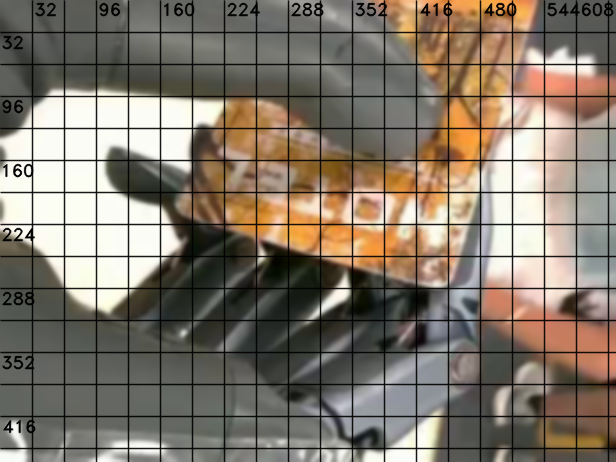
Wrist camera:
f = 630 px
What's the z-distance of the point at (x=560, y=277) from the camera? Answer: 37.7 inches
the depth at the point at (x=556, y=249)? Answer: 37.5 inches
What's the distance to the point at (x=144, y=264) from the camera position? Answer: 15.3 inches
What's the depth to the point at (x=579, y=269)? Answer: 37.5 inches
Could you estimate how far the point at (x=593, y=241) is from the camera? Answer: 35.7 inches
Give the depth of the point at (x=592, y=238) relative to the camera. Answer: 35.7 inches
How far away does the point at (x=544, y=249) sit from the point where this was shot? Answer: 37.3 inches
